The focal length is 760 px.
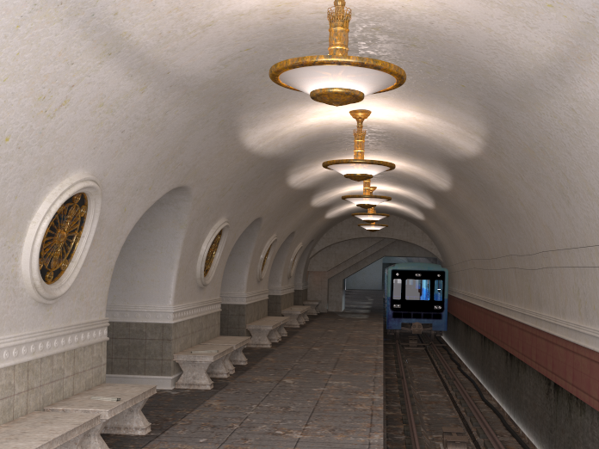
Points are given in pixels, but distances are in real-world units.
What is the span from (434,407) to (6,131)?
42.2ft

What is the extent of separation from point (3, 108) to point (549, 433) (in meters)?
9.25

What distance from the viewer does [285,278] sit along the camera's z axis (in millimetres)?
24014

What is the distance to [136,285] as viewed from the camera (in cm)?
1142

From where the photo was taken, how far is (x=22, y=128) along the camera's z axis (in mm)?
5617

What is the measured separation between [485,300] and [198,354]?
8869 mm

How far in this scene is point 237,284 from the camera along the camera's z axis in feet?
56.9

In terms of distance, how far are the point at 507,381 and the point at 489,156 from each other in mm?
6679

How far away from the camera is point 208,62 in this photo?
702 cm

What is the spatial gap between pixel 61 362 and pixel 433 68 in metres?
4.69

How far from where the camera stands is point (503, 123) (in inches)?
333

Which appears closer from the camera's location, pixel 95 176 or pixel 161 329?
pixel 95 176

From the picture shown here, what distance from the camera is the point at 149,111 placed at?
7.21 metres

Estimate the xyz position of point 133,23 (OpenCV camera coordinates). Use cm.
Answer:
(-117, -143, 559)

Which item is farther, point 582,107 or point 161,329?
point 161,329

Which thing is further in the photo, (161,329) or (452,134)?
(161,329)

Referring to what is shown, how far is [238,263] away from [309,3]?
11.4m

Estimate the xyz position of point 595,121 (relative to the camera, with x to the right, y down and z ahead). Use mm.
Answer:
(2461, -854, 6265)

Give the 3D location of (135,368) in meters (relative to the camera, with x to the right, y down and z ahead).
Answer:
(-2.42, 2.14, 11.34)

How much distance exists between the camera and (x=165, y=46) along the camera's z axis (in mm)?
6231

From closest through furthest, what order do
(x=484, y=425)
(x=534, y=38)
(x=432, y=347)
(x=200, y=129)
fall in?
(x=534, y=38), (x=200, y=129), (x=484, y=425), (x=432, y=347)

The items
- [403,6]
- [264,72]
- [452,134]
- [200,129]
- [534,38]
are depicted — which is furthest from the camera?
[452,134]

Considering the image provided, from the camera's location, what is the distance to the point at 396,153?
548 inches
